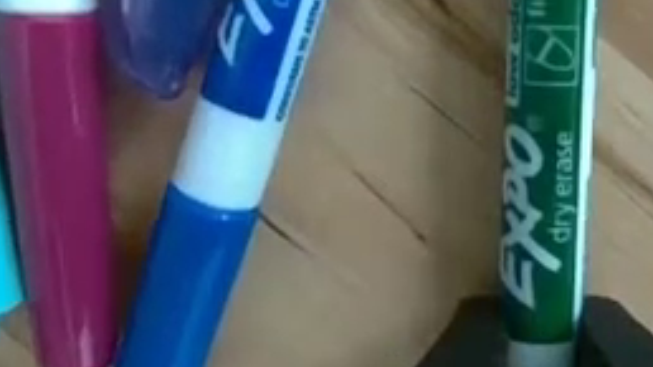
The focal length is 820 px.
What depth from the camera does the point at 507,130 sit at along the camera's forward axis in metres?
0.09

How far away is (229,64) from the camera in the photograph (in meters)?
0.10

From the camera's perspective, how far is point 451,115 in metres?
0.10

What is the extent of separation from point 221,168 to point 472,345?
0.118 ft

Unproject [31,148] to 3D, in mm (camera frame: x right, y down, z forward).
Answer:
(-34, -4, 104)

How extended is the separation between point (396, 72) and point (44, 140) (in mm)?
43

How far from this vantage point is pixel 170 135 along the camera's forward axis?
109 mm

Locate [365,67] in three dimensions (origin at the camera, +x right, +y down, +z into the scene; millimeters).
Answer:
(5, -14, 102)

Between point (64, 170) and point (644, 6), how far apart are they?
7.2cm

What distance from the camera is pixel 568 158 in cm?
8.8

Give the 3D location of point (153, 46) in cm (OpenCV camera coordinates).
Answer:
(-1.9, -1.6, 10.0)

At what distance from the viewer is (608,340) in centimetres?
8.6

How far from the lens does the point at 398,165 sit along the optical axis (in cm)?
10.4

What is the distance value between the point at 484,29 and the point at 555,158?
0.02m

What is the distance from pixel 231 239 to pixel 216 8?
2.7 centimetres

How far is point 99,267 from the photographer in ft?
0.36

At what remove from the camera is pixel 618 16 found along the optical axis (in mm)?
94
